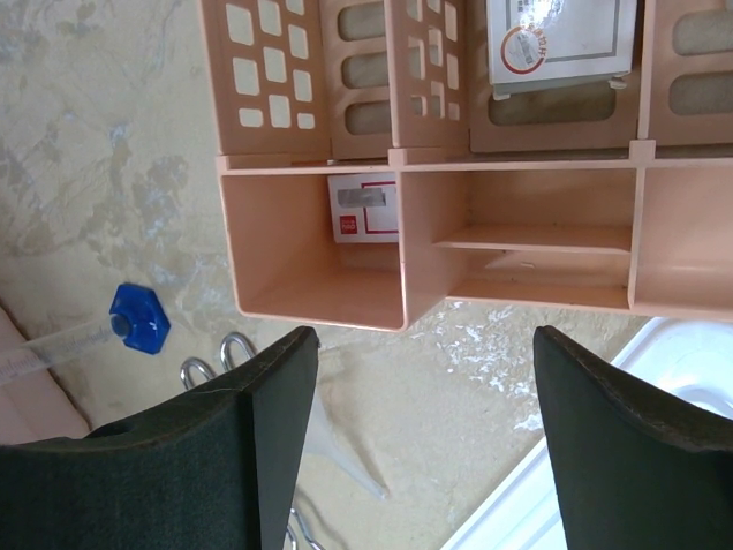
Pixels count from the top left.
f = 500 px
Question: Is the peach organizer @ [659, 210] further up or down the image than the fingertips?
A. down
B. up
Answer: B

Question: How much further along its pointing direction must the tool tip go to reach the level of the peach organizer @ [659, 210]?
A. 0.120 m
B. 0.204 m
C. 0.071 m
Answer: C

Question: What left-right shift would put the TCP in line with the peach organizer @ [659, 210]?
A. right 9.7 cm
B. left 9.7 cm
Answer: A

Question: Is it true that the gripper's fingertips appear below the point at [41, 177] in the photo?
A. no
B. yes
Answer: B

